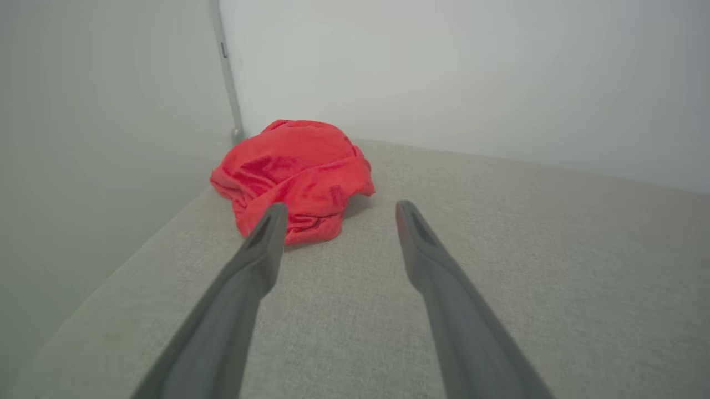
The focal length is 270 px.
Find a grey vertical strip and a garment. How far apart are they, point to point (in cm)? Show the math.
Grey vertical strip: at (227, 72), depth: about 70.6 cm
Garment: at (294, 172), depth: about 30.1 cm
Gap in the image plane: about 39.6 cm
Depth gap = 70.6 - 30.1 = 40.5 cm
Distance = sqrt(gap in the image plane^2 + depth gap^2) = sqrt(39.6^2 + 40.5^2) = 56.6 cm
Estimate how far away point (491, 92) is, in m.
0.577
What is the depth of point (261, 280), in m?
0.079
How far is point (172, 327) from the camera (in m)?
0.208
